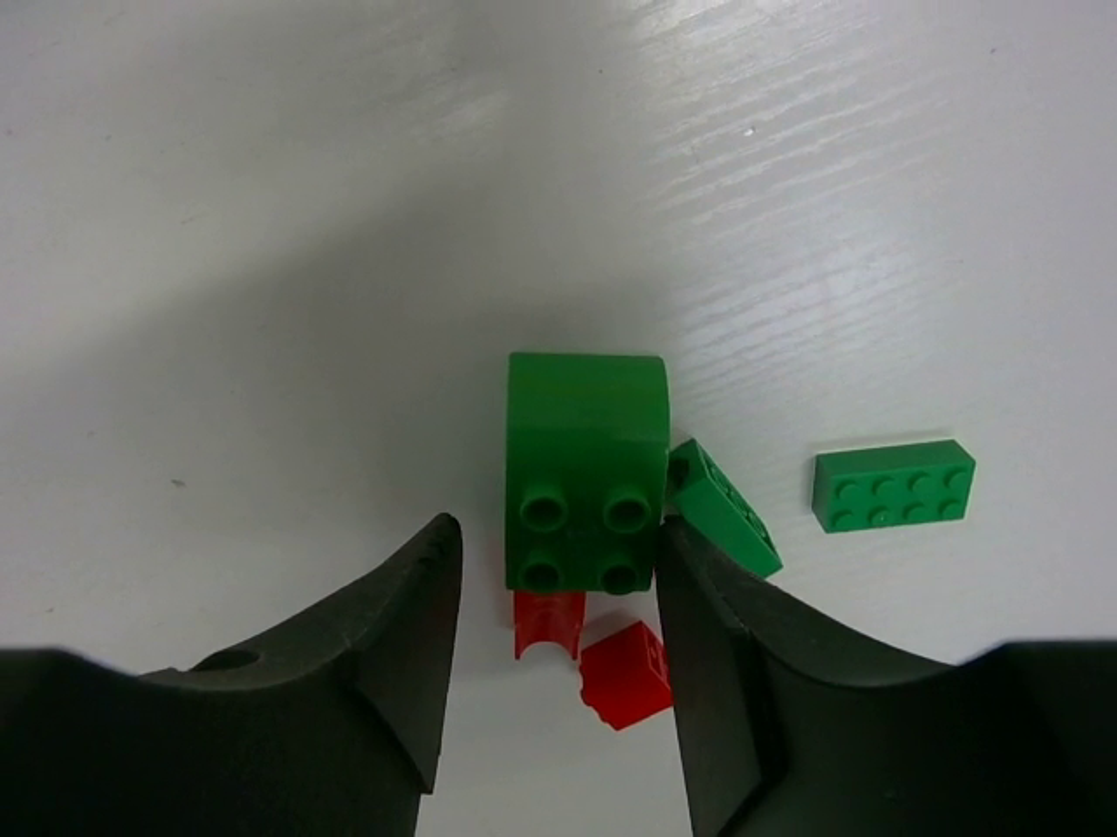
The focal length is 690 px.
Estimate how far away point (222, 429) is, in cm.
14.5
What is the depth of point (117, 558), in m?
0.161
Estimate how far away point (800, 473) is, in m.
0.156
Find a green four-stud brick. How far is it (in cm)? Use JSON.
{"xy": [585, 445], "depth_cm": 12.7}
